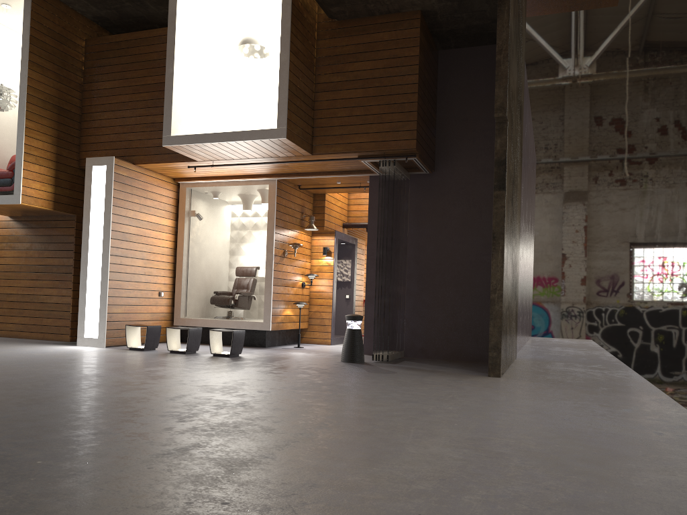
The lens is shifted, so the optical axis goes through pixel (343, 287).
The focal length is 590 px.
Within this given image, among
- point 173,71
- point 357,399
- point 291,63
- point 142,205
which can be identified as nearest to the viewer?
point 357,399

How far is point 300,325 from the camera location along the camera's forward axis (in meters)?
11.0

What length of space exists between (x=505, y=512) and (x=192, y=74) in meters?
8.48

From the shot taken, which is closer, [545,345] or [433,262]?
[433,262]

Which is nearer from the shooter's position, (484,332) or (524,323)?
(484,332)

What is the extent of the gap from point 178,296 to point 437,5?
6.64 metres

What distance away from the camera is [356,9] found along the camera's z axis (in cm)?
852

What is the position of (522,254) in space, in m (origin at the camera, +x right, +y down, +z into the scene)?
(3.75, -0.69, 12.45)

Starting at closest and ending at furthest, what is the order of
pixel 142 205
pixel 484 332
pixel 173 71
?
1. pixel 173 71
2. pixel 484 332
3. pixel 142 205

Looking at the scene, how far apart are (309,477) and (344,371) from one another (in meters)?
4.58

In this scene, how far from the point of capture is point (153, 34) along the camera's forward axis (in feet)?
32.8

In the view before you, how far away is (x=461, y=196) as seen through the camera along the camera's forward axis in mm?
9581

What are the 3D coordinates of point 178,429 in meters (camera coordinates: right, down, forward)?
(-1.05, 0.91, 3.79)

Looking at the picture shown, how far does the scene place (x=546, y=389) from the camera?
6355mm

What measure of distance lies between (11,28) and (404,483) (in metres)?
11.6

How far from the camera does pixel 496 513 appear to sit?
2445 mm

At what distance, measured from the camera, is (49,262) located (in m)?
10.6

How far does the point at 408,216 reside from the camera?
9.86m

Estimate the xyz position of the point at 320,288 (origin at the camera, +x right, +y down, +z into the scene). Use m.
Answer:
(-0.47, 0.02, 12.04)

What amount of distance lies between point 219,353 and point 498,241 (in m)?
4.31

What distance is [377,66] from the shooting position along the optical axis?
8.66m

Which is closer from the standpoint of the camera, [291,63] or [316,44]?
[291,63]

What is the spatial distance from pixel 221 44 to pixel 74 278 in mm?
4759
